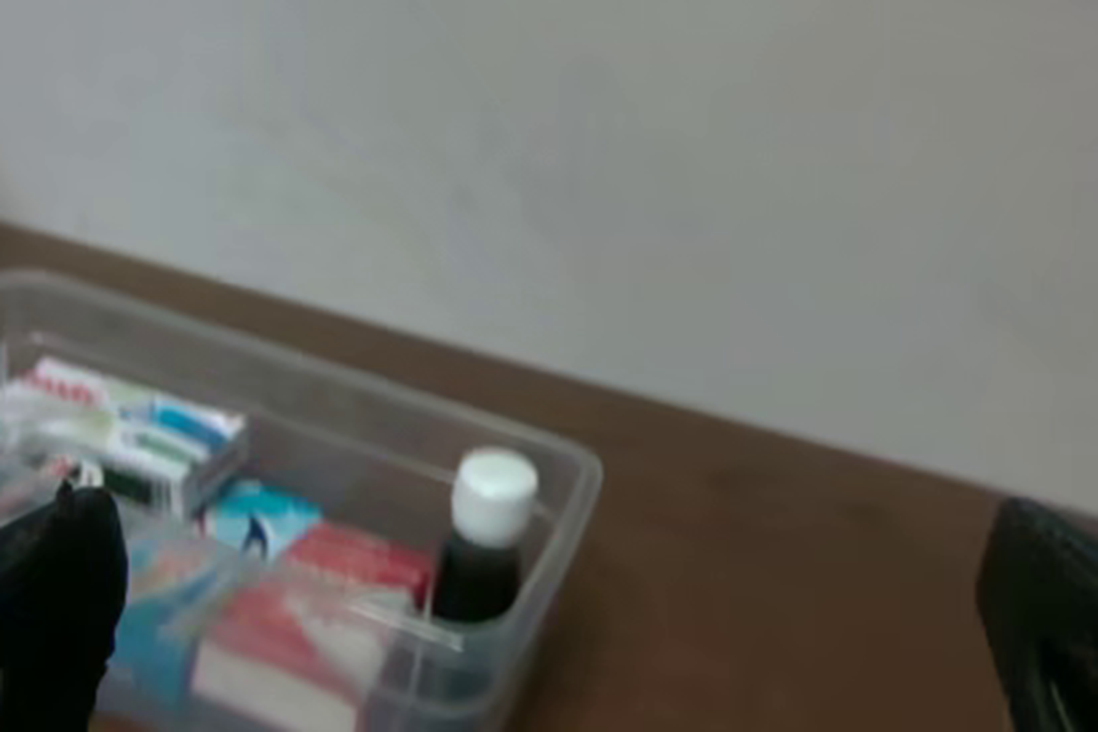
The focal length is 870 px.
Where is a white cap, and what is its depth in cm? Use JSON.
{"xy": [495, 487], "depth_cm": 30.4}
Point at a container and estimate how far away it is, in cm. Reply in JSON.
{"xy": [359, 442], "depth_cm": 39.9}
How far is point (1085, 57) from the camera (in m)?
0.517
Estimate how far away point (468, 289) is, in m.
0.661
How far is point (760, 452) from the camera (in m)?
0.592
